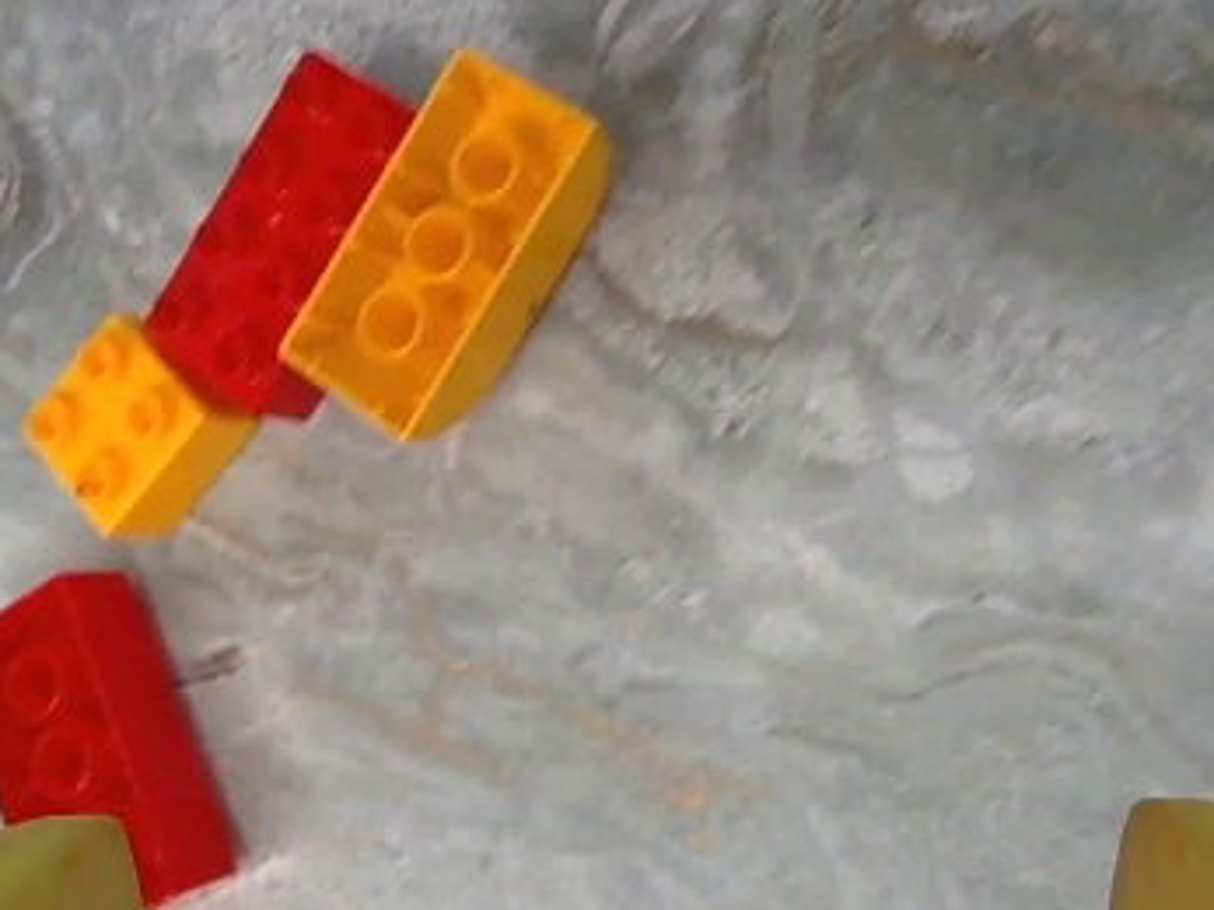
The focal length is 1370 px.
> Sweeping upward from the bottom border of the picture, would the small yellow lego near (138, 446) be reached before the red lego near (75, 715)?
No.
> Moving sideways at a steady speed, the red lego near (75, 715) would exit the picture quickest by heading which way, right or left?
Left.
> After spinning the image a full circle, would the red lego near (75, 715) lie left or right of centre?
Left.
